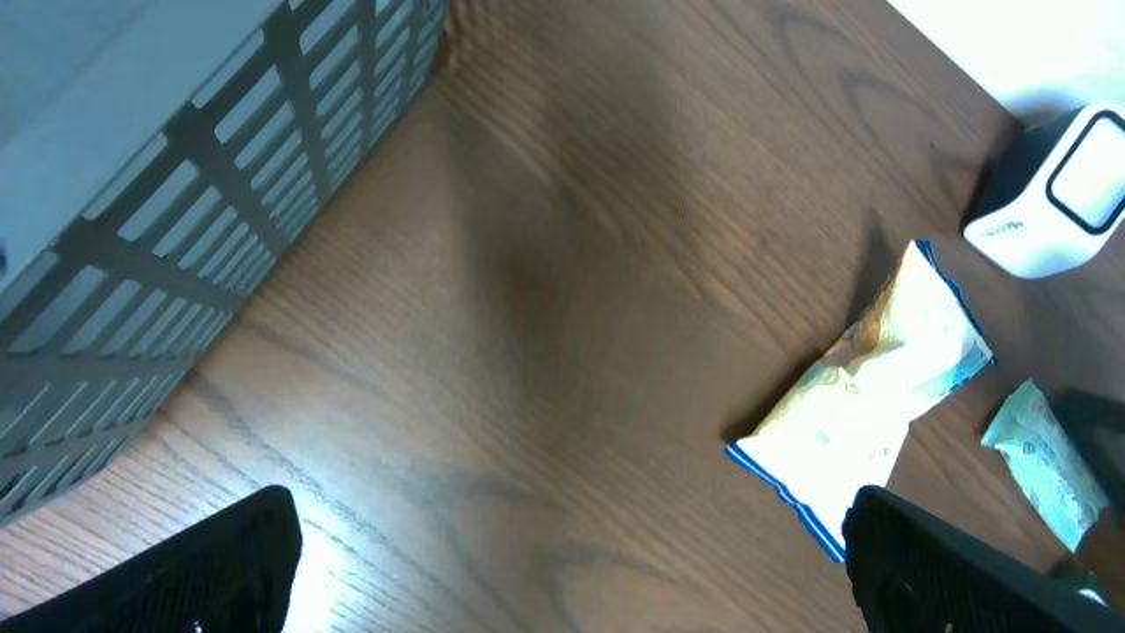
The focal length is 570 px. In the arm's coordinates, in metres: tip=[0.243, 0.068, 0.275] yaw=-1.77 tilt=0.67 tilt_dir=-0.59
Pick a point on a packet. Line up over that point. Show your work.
Packet: at (821, 447)
Spot straight below the gripper: (435, 434)
Gap right in the image ≈ 0.263 m
Gap up in the image ≈ -0.007 m
Image right, in the arm's axes = (cos(yaw), sin(yaw)) = (cos(-1.77), sin(-1.77)) = (-0.198, -0.980)
Image up, in the arm's axes = (-sin(yaw), cos(yaw)) = (0.980, -0.198)
Move = gap right × image right + gap up × image up = 0.263 × (-0.198, -0.980) + (-0.007) × (0.980, -0.198) = (-0.059, -0.256) m
Target = tip + move = (0.243, 0.068) + (-0.059, -0.256) = (0.184, -0.188) m
Distance to move = √((-0.059)² + (-0.256)²) = 0.263 m
Lined up before the move (within 0.02 m)? 0.263 ≥ 0.02, so no
